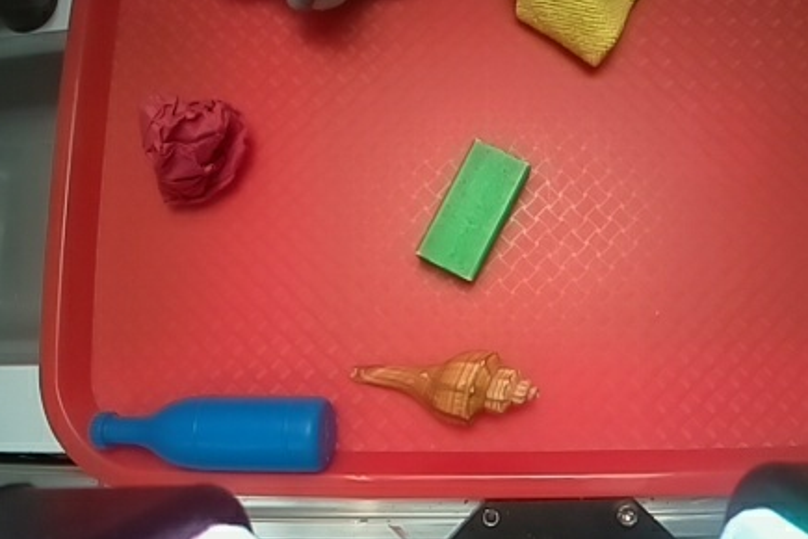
Question: Check whether the width of the green block is under 5 cm. Yes or no?
Answer: yes

Question: What's the physical length of the green block in cm?
Answer: 6.0

